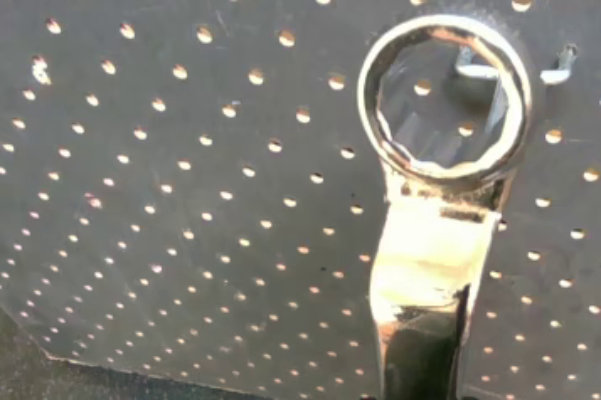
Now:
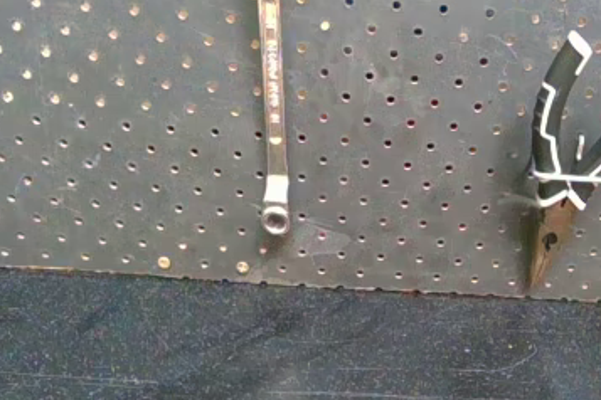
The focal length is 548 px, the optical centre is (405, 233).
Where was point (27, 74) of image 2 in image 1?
[173, 252]
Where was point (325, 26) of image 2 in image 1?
[578, 234]
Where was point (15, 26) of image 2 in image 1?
[149, 209]
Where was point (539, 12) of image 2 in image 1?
out of view
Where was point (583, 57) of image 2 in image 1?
out of view
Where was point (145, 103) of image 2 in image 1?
[314, 288]
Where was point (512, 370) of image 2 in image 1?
out of view
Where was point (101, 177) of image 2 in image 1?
[271, 338]
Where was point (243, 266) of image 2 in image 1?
out of view
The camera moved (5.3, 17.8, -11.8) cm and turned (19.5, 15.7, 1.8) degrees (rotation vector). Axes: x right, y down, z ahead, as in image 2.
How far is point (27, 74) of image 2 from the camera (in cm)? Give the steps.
Same point in image 1: (173, 252)
Lens distortion: small
With the camera's turn undone = (173, 252) rotated by (-19.5, -15.7, -1.8) degrees = (-62, 486)
Shift in y = 486 - 74 = 412 px
Pixels from centre = 486 - 233 = 253 px
Depth = (focal length * move down - pixels from centre * move ahead) / shift = (548 * 17.8 - 253 * (-11.8)) / 412 = (9754.4 - (-2985.4)) / 412 = 12739.8 / 412 = 30.9 cm
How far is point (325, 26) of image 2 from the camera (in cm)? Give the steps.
Same point in image 1: (578, 234)
Lens distortion: small
With the camera's turn undone = (578, 234) rotated by (-19.5, -15.7, -1.8) degrees = (429, 421)
Shift in y = 421 - 26 = 395 px
Pixels from centre = 421 - 233 = 188 px
Depth = (focal length * move down - pixels from centre * move ahead) / shift = (548 * 17.8 - 188 * (-11.8)) / 395 = (9754.4 - (-2218.4)) / 395 = 11972.8 / 395 = 30.3 cm
